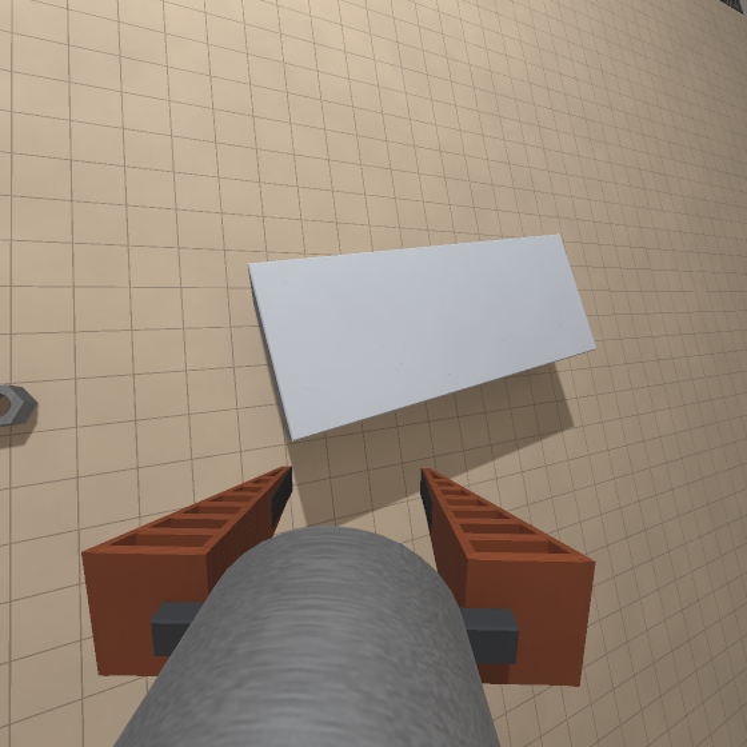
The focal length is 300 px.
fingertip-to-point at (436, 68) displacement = 6.8 centimetres to the right; 32.8 centimetres up; 17.9 centimetres forward.
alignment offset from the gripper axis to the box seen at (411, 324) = 3.1 centimetres to the right; 8.2 centimetres up.
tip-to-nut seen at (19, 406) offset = 16.6 centimetres to the left; 4.1 centimetres up; 0.7 centimetres back.
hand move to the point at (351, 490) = 0.6 centimetres to the left; 2.9 centimetres down; 4.2 centimetres forward.
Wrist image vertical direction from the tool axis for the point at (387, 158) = Up.
